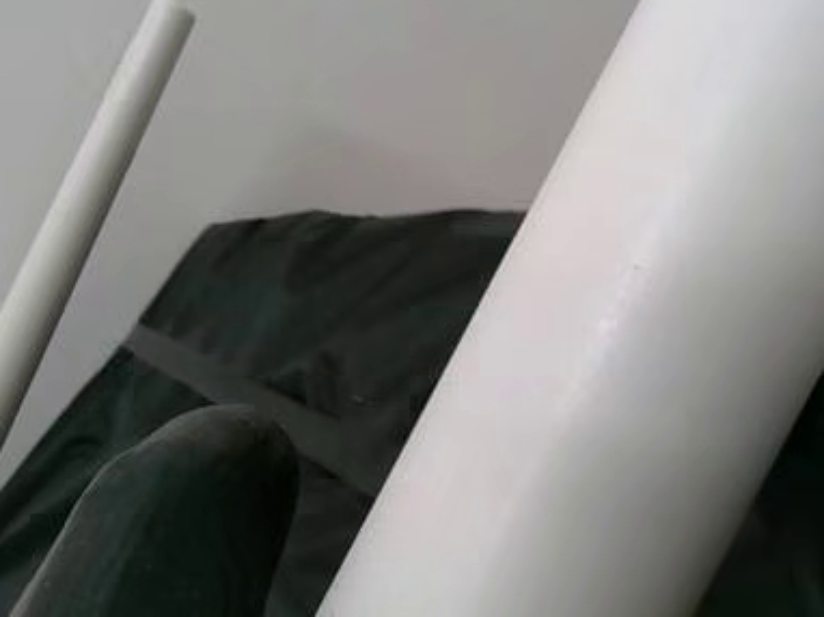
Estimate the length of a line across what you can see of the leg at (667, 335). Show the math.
Real size ~ 3.0 cm
Edges: (509, 251), (801, 406)
Size in pixels = sqrt((801 - 509)**2 + (406 - 251)**2) = 331 px
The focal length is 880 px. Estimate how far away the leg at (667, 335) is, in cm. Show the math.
Depth = focal length * real size / size in pixels = 880 * 3.0 / 331 = 8.0 cm
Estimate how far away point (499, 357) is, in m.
0.081
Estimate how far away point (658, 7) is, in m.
0.084
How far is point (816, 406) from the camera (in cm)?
8.0
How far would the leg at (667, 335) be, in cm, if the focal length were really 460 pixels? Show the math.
Depth = focal length * real size / size in pixels = 460 * 3.0 / 331 = 4.2 cm
